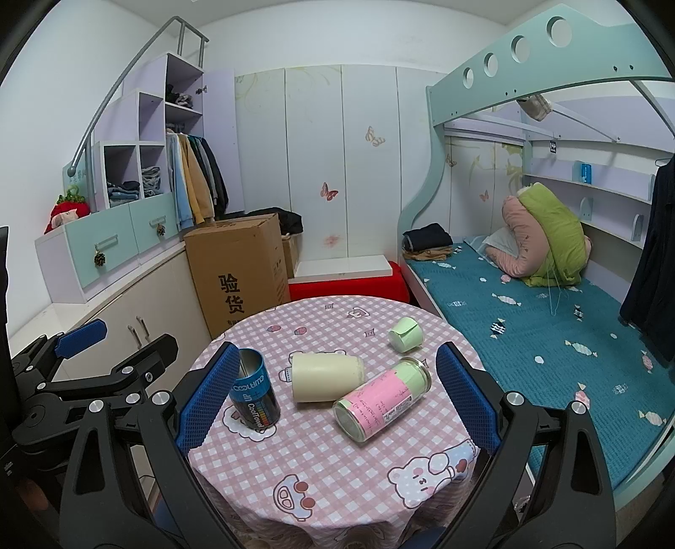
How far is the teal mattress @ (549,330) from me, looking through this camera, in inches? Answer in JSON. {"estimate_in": 32.7}
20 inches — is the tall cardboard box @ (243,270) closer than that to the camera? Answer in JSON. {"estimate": false}
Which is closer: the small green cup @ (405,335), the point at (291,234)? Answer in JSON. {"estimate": "small green cup @ (405,335)"}
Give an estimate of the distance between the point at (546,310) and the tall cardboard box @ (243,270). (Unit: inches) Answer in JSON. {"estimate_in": 60.2}
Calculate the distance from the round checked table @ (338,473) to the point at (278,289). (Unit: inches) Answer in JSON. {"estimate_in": 45.2}
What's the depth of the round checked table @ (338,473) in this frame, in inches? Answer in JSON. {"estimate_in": 10.1}
